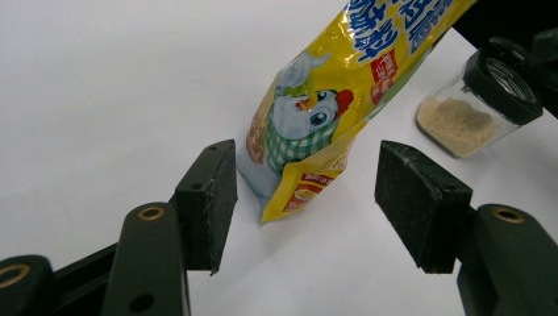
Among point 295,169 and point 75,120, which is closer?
point 295,169

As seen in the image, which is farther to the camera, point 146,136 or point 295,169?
point 146,136

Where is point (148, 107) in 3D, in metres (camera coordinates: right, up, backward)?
(-0.093, 0.036, -0.203)

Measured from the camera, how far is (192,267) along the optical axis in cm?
7.9

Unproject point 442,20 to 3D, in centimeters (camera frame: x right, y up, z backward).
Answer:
(6.1, 5.0, -10.4)

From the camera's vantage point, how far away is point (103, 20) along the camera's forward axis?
0.230m

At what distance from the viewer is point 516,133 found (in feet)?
1.286

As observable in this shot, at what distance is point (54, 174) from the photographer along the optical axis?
0.522 ft

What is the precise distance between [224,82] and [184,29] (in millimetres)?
67

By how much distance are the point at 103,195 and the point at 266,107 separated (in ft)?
0.351

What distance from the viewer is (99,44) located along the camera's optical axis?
21.6 cm

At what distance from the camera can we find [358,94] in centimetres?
12.9

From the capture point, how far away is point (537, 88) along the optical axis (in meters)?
0.278

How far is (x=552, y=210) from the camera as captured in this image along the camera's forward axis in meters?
0.328

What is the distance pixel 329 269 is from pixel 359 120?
114 millimetres

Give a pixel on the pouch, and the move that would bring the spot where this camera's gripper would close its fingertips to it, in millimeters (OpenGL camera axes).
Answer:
(321, 112), offset (11, 29, -28)

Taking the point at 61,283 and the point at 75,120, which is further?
the point at 75,120

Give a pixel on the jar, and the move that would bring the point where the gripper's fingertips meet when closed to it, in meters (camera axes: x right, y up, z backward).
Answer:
(466, 112), offset (0.173, 0.050, -0.162)

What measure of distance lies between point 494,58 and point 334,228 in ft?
0.797
